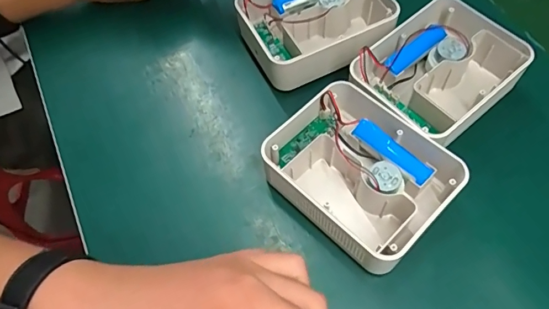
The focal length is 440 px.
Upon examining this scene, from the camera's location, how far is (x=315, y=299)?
27.6 cm

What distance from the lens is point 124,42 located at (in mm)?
462

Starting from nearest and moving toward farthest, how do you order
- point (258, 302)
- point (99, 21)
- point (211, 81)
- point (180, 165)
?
point (258, 302), point (180, 165), point (211, 81), point (99, 21)

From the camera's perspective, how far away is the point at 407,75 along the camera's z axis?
0.377 meters

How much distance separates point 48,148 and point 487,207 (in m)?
0.586

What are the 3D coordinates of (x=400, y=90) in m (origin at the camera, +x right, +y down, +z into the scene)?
(0.110, -0.057, 0.382)

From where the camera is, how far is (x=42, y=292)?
243 mm

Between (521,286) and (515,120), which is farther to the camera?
(515,120)

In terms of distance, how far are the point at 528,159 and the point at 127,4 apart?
416 mm

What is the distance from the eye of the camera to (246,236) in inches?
13.14

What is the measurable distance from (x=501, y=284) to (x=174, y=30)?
383 millimetres

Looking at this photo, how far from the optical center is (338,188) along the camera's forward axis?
33.8 centimetres

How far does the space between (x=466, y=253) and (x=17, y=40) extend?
58.1cm

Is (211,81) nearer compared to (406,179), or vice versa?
(406,179)

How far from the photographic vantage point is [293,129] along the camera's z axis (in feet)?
1.131

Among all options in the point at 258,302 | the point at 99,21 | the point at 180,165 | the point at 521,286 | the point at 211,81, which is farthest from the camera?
the point at 99,21

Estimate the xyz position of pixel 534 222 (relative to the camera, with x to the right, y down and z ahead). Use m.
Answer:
(0.204, 0.053, 0.340)

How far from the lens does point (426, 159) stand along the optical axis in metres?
0.332

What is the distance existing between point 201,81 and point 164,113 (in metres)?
0.047

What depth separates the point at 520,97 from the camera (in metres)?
0.375

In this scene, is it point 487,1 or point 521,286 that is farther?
point 487,1

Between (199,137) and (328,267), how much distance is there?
15.6 centimetres

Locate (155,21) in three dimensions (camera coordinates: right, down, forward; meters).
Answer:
(-0.128, -0.143, 0.470)
